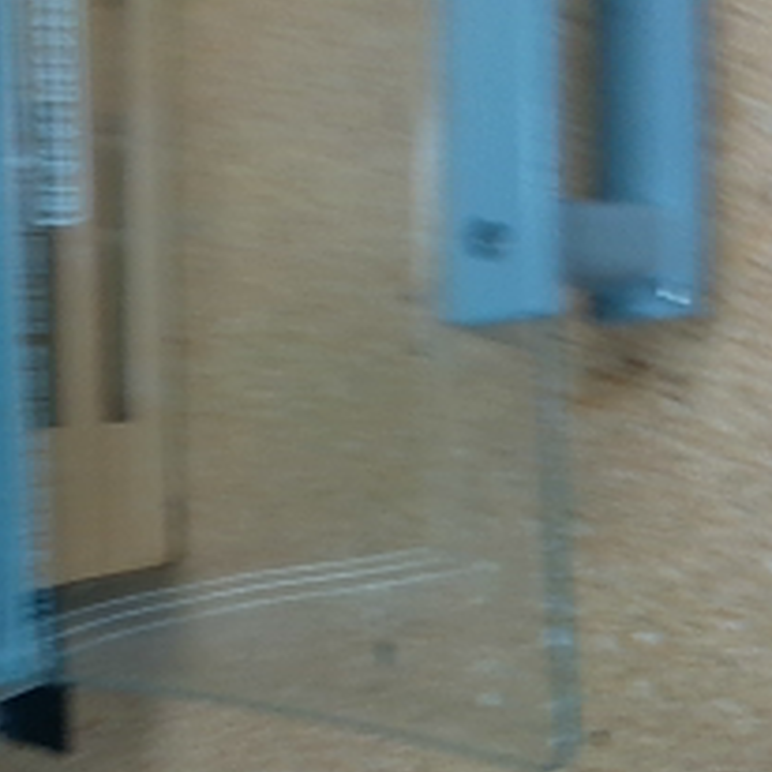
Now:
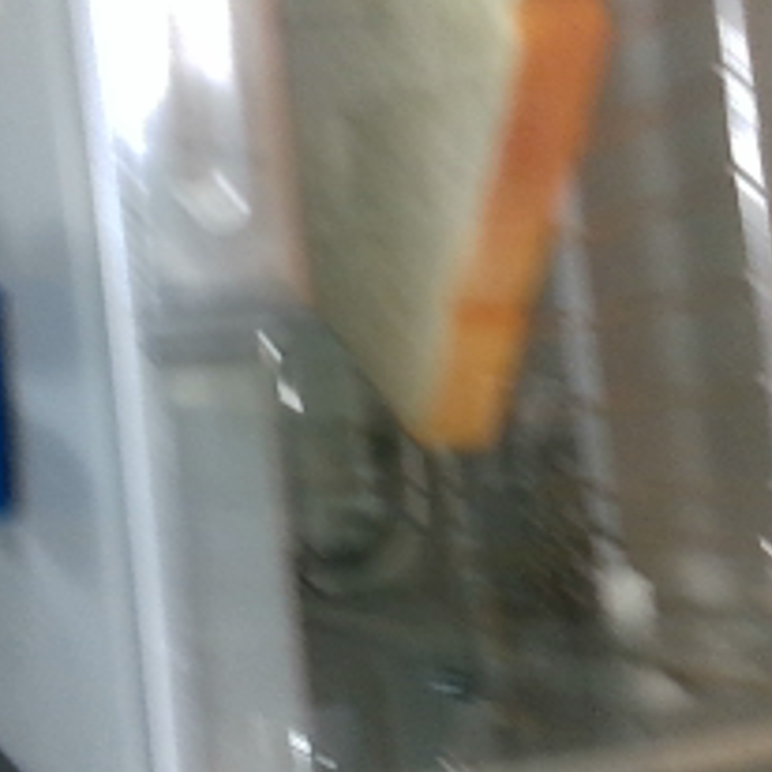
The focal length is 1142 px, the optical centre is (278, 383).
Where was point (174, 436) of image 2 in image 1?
out of view
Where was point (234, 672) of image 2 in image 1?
out of view
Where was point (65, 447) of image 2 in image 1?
out of view
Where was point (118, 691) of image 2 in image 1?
out of view
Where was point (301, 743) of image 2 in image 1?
out of view
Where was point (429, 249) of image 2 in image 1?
out of view
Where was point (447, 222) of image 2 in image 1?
out of view
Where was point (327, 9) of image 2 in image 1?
out of view
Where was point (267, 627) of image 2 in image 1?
out of view
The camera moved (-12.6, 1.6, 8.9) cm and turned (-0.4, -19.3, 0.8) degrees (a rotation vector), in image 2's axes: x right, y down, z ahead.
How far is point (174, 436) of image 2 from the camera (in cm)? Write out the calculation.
In image 1: out of view, so can't triangulate
Depth ~ 18.1 cm
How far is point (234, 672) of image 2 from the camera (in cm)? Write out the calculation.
In image 1: out of view, so can't triangulate
Depth ~ 18.0 cm
